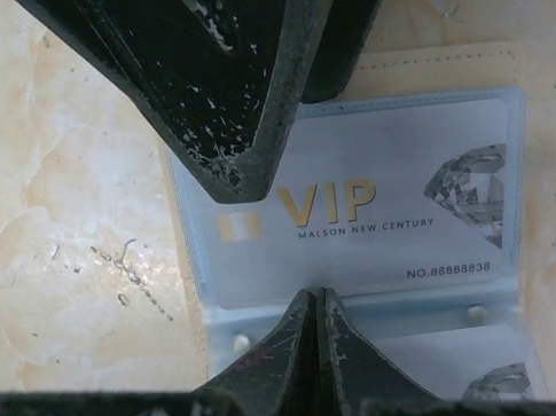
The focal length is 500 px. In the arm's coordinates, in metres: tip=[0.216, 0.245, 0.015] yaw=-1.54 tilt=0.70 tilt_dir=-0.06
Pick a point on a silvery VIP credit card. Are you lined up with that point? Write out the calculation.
Silvery VIP credit card: pixel (385, 216)
Where the gripper would land if lowered vertically: (316, 295)
Offset right in the image ≈ 0.019 m
Offset up in the image ≈ 0.025 m
Image right, in the arm's axes = (cos(yaw), sin(yaw)) = (cos(-1.54), sin(-1.54)) = (0.031, -1.000)
Image up, in the arm's axes = (-sin(yaw), cos(yaw)) = (1.000, 0.031)
Move = offset right × image right + offset up × image up = 0.019 × (0.031, -1.000) + 0.025 × (1.000, 0.031) = (0.026, -0.018) m
Target = tip + move = (0.216, 0.245) + (0.026, -0.018) = (0.242, 0.227) m
Length of the move = √(0.026² + (-0.018)²) = 0.032 m
Lined up (within 0.02 m)? 0.032 ≥ 0.02, so no
